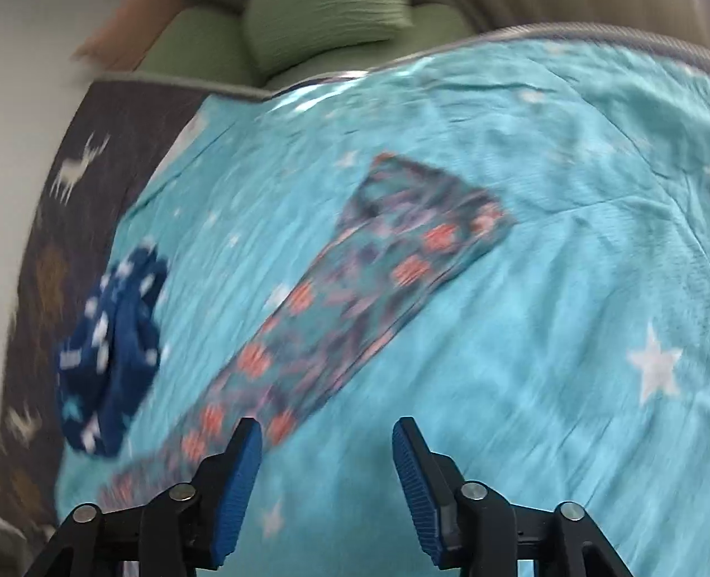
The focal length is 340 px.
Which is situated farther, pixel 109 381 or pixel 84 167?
pixel 84 167

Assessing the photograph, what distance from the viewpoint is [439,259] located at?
15.0cm

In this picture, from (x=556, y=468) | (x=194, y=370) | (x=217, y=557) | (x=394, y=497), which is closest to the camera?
(x=217, y=557)

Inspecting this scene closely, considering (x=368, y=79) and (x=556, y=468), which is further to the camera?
(x=368, y=79)

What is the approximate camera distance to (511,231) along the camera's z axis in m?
0.134

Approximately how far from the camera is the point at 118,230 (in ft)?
2.237

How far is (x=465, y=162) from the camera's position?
0.166m

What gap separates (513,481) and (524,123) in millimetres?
173

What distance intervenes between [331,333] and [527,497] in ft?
0.375

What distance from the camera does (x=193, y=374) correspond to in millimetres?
241

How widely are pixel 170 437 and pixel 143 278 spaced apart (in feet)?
0.974

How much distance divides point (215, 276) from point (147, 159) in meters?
0.646

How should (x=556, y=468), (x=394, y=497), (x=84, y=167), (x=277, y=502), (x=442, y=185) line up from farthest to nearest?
(x=84, y=167)
(x=442, y=185)
(x=277, y=502)
(x=394, y=497)
(x=556, y=468)

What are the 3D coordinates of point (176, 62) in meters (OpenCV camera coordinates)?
(-0.486, -0.681, 0.744)

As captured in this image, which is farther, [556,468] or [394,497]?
[394,497]

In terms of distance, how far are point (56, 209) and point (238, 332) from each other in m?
1.035

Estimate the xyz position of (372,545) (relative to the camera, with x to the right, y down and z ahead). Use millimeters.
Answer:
(8, 95, 103)

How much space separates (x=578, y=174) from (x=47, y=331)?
124.7 cm

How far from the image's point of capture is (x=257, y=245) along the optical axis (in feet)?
0.893

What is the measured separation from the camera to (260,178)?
0.360 metres

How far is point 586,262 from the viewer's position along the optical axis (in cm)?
11.6

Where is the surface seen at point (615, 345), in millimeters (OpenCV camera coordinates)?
(95, 16, 97)

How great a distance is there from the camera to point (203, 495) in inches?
2.63
